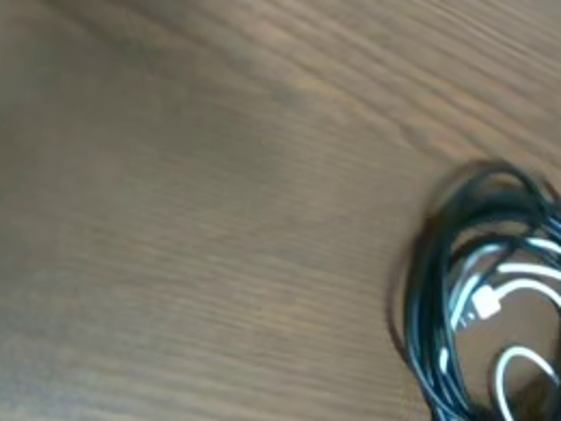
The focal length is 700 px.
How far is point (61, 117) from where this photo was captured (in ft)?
0.97

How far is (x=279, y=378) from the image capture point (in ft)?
1.07

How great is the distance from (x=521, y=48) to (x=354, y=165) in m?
0.15

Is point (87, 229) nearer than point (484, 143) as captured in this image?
Yes

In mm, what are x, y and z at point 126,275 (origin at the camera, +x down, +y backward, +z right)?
(28, -300, -66)

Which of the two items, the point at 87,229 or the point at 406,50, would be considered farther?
the point at 406,50

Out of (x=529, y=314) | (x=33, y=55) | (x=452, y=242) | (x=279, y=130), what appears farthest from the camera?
(x=529, y=314)

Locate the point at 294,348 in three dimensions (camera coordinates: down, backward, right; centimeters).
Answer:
(6.5, -33.2, 0.6)

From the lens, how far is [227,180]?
1.073ft

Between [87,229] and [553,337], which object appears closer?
[87,229]

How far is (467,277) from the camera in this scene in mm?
382

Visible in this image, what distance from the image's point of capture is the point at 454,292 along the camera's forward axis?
0.38 meters

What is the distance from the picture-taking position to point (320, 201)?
0.35 m

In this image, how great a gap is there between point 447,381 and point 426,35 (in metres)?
0.19

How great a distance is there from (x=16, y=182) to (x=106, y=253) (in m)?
0.05

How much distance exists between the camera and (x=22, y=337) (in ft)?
0.91

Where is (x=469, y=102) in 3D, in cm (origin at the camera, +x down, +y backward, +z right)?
(-6.2, -40.3, 10.8)

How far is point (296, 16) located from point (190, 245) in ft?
0.43

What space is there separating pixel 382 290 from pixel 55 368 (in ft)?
0.54

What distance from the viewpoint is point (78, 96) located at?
0.30 meters

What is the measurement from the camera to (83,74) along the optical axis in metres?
0.30

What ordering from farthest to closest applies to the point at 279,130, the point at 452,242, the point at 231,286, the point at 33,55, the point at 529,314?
the point at 529,314 → the point at 452,242 → the point at 279,130 → the point at 231,286 → the point at 33,55

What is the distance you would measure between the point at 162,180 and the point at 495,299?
0.635 ft
